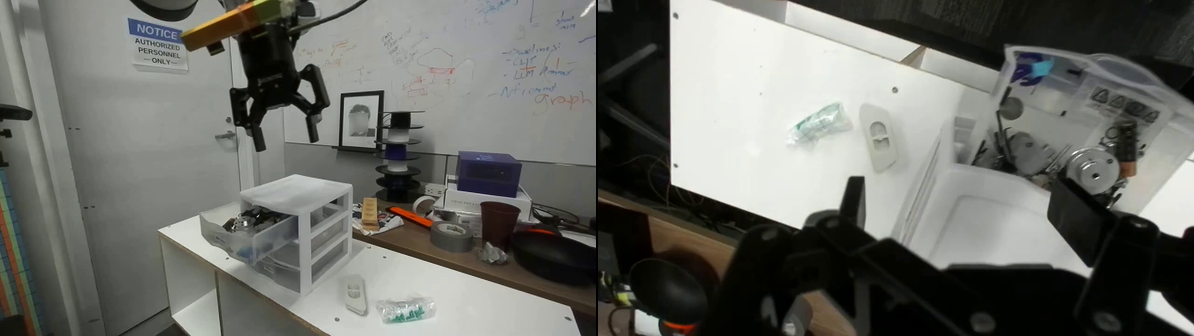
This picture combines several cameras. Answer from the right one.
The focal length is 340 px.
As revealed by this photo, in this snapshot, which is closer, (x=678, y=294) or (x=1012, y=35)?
(x=678, y=294)

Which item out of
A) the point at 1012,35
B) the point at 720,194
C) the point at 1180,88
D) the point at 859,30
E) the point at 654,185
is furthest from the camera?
the point at 654,185

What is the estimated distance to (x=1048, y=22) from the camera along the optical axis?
1.056 metres

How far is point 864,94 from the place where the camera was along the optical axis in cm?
43.7

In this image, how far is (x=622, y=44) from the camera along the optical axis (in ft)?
4.098

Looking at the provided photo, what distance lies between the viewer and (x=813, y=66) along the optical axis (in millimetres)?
432

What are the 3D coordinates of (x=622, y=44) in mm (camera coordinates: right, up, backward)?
(-1000, 456, -1249)

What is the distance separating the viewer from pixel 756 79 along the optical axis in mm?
452

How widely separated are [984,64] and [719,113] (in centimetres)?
49.8

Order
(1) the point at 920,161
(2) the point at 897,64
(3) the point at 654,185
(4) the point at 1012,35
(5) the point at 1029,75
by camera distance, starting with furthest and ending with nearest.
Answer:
1. (3) the point at 654,185
2. (4) the point at 1012,35
3. (1) the point at 920,161
4. (2) the point at 897,64
5. (5) the point at 1029,75

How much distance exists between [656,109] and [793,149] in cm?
123.2

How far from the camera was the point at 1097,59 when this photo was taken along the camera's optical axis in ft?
0.793

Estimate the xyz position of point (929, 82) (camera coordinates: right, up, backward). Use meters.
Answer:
(0.040, 0.106, -0.419)

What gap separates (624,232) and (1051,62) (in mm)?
784

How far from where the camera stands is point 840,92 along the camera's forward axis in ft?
1.446

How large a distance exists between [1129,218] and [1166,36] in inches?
48.45

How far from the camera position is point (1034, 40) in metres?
1.082

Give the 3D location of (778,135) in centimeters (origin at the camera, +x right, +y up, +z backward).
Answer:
(-16.7, 4.8, -48.0)

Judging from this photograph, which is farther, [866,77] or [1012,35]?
[1012,35]

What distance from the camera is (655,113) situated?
4.555 feet

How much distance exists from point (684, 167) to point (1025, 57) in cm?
51.1

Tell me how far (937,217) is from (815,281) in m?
0.192
